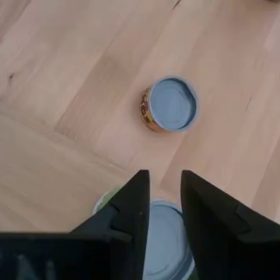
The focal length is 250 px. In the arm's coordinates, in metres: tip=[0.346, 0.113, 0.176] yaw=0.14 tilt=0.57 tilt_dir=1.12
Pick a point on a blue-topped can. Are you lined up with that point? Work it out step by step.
Blue-topped can: pixel (162, 232)
Going straight down, the gripper lands at: (101, 173)
Error right in the picture ≈ 0.028 m
Error up in the picture ≈ -0.038 m
Picture right, in the arm's axes = (cos(yaw), sin(yaw)) = (cos(0.14), sin(0.14)) = (0.990, 0.140)
Picture up, in the arm's axes = (-sin(yaw), cos(yaw)) = (-0.140, 0.990)
Move = error right * picture right + error up * picture up = 0.028 * (0.990, 0.140) + (-0.038) * (-0.140, 0.990) = (0.033, -0.034) m
Goal = tip + move = (0.346, 0.113) + (0.033, -0.034) = (0.379, 0.079) m
Distance to move = sqrt(0.033^2 + (-0.034)^2) = 0.047 m
Lined up (within 0.02 m)? 0.047 >= 0.02, so no
